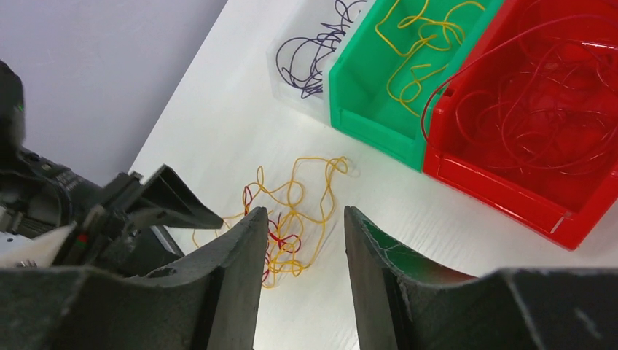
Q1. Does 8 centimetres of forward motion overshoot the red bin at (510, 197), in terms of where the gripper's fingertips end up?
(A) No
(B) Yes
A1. (B)

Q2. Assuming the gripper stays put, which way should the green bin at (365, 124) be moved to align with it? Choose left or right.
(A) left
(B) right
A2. (A)

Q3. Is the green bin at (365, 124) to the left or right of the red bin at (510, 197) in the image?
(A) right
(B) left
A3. (B)

